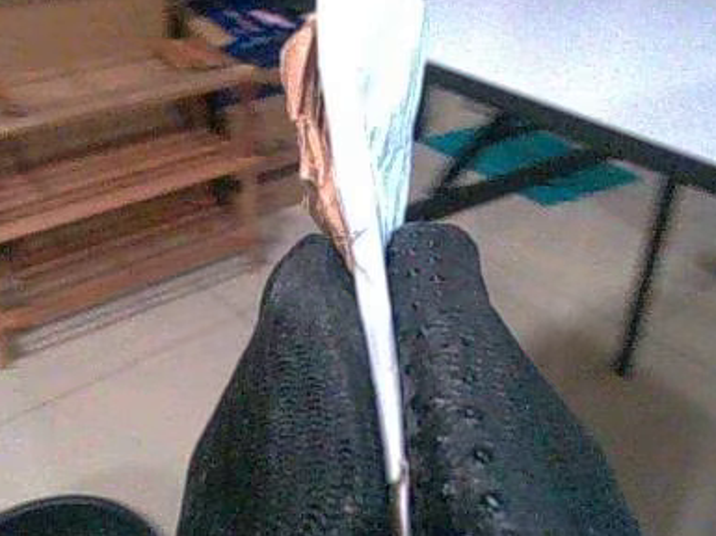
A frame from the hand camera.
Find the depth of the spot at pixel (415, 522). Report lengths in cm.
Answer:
about 6.2 centimeters
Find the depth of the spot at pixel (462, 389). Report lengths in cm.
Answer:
about 6.7 centimeters
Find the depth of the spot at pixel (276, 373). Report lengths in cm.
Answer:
about 6.9 centimeters
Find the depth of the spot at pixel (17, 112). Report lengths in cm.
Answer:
about 113.5 centimeters
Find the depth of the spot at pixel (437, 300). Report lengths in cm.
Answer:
about 7.7 centimeters
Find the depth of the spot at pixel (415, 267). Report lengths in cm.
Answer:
about 8.1 centimeters
